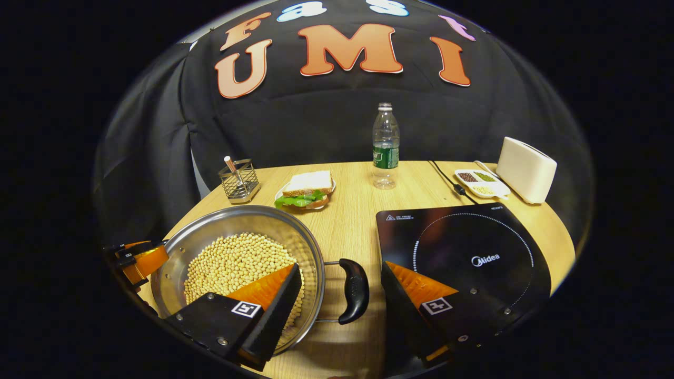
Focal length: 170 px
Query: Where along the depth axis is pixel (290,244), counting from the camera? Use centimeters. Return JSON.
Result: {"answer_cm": 21.4}
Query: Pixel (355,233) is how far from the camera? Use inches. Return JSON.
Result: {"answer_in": 11.1}
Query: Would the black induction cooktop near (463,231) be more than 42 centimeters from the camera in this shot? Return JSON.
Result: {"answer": false}
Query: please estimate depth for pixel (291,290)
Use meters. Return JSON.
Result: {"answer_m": 0.107}
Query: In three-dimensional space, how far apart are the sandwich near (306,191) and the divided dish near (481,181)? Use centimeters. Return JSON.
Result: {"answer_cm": 47.0}
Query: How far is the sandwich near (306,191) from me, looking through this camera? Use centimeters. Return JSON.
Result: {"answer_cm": 35.6}
